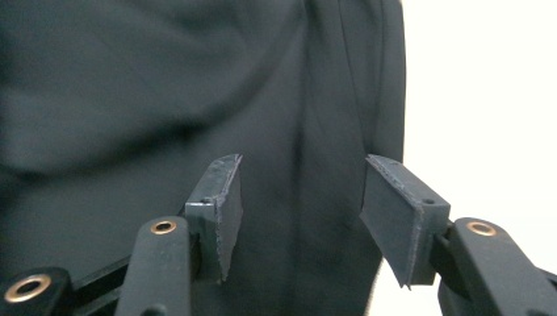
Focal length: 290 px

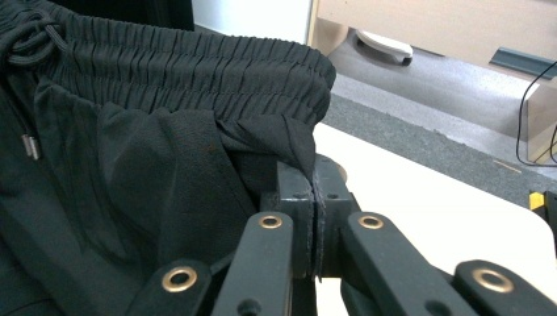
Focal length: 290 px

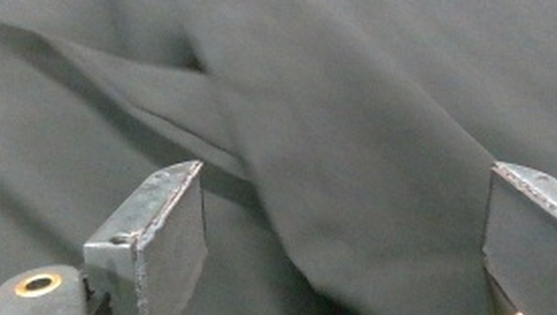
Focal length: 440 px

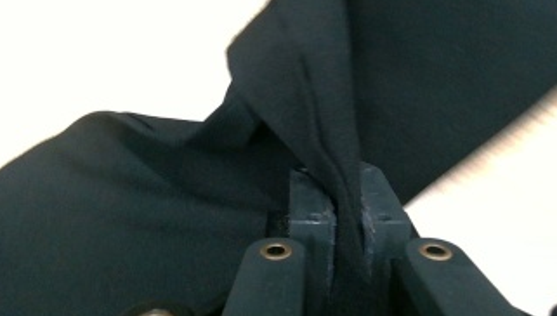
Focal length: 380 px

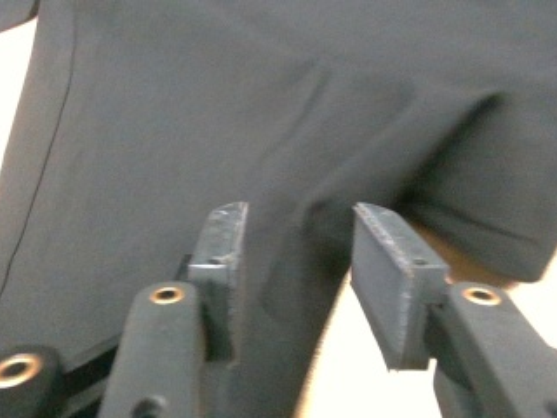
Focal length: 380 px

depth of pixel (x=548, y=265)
About 5.3 in
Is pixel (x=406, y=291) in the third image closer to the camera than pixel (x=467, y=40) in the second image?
Yep
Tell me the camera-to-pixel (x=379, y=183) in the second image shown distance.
About 13.8 in
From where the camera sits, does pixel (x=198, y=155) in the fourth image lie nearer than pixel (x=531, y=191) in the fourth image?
Nope
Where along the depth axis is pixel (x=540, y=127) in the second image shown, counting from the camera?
About 48.6 in
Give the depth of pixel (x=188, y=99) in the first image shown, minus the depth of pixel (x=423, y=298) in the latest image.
4.5 in
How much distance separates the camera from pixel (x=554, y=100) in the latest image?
About 6.0 in
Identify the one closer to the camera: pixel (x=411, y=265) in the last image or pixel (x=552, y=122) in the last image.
Pixel (x=411, y=265) in the last image
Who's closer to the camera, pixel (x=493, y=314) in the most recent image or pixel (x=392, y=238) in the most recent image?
Pixel (x=493, y=314) in the most recent image
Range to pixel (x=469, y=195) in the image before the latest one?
About 4.9 in
